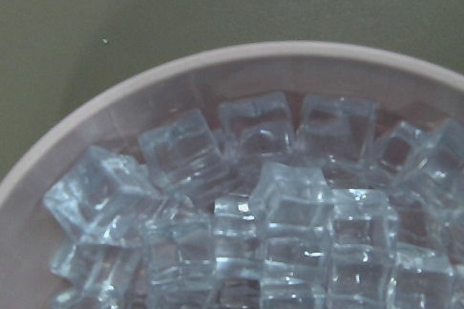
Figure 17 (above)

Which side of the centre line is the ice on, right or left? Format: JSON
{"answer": "left"}
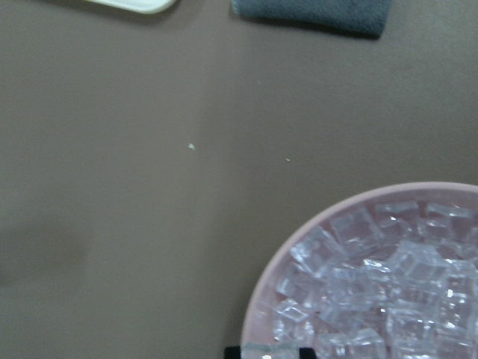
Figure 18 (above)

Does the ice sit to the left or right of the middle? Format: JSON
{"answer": "right"}
